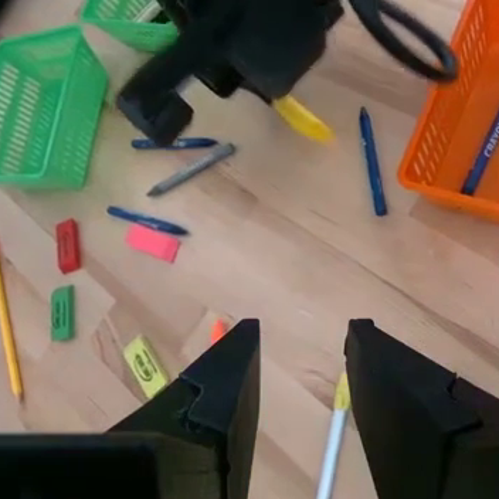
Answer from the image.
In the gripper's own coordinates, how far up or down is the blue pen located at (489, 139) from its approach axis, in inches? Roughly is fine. up: 1 inch
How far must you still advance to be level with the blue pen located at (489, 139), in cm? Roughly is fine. about 22 centimetres
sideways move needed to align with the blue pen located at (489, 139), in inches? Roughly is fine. right: 5 inches
